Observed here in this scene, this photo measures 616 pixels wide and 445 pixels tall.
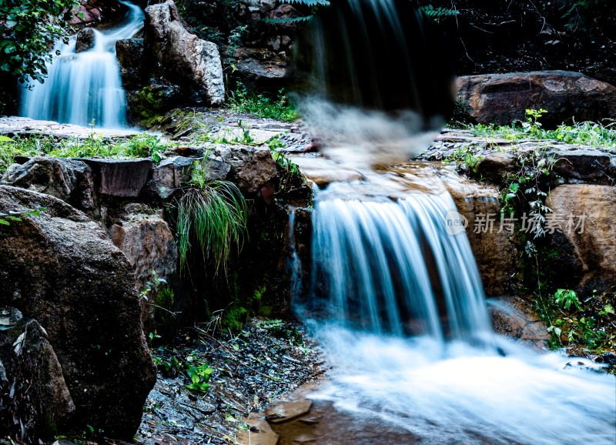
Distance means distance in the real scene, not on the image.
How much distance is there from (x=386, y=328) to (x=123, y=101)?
6.27 meters

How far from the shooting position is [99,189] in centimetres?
300

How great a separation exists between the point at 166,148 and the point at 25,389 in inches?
99.4

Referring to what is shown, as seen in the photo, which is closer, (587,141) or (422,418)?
(422,418)

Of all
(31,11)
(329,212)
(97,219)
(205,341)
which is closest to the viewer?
(97,219)

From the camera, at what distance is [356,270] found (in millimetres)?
4418

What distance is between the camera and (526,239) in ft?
17.0

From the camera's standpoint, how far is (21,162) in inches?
116

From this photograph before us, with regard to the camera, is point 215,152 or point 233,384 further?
point 215,152

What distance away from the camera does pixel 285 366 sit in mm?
3523

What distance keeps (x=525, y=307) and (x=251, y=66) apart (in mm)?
7406

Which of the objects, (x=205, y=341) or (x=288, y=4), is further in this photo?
(x=288, y=4)

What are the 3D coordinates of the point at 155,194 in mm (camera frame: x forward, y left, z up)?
(3412, 1115, 205)

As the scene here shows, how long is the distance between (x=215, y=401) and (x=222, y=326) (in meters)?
0.93

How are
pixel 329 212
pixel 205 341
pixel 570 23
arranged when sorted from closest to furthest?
pixel 205 341
pixel 329 212
pixel 570 23

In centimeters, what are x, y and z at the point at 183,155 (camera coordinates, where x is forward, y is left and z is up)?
(371, 99, 53)

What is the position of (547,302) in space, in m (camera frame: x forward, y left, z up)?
(4.91, -2.52, -0.84)

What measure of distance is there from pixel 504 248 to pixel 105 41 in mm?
8043

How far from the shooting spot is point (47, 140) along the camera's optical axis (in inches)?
156

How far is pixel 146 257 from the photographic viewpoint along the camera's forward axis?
3137 millimetres

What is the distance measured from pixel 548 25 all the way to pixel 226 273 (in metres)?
10.4

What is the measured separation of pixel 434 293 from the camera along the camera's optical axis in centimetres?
459

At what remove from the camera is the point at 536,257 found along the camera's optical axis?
5102 millimetres
